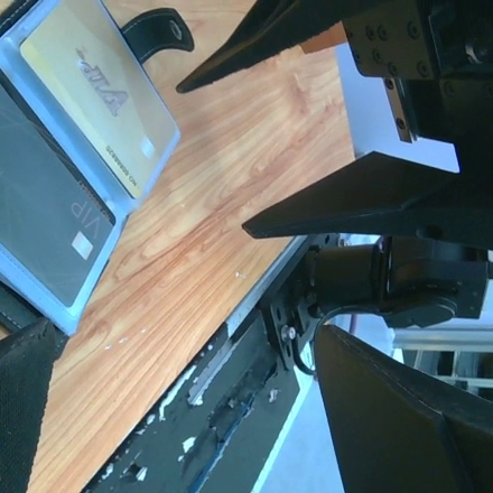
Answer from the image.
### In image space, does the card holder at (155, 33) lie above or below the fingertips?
In the photo, the card holder at (155, 33) is above the fingertips.

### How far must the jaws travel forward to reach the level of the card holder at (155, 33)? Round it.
About 17cm, forward only.

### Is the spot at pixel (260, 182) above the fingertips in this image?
Yes.

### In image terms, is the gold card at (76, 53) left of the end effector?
Yes

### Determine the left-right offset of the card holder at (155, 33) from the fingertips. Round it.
2cm to the left, more or less.

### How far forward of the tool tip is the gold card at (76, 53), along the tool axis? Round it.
Around 12cm forward.

